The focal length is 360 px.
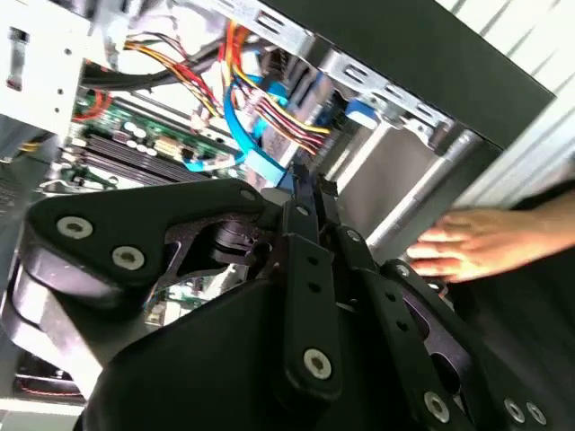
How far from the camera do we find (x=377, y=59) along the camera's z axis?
0.168 metres

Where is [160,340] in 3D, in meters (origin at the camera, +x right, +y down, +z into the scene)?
(-0.022, 0.022, 0.062)

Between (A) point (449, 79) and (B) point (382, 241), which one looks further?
(B) point (382, 241)

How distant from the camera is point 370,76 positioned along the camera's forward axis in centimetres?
17.7

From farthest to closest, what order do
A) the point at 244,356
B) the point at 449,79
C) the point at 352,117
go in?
the point at 352,117
the point at 449,79
the point at 244,356

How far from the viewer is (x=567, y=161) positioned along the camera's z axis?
45.2cm

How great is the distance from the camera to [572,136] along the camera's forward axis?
1.390ft

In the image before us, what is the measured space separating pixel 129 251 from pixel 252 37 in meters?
0.223

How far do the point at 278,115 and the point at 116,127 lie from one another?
0.210 meters

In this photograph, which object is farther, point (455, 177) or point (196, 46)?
point (196, 46)

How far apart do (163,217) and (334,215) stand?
0.072 m

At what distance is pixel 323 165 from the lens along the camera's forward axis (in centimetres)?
22.8

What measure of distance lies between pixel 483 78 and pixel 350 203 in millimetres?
170

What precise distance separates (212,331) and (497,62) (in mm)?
189

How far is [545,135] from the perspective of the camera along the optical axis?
41.8 cm

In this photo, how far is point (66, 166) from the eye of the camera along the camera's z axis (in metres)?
0.351

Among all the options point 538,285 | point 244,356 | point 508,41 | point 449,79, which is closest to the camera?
point 244,356

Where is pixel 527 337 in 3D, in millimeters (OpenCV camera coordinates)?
(398, 203, 578)

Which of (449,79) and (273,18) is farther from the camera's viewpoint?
(449,79)

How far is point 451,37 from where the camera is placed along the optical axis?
165 millimetres

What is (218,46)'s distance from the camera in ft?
0.843

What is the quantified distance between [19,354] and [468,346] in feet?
1.377

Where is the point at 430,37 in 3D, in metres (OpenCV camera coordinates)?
(0.067, -0.083, 0.164)
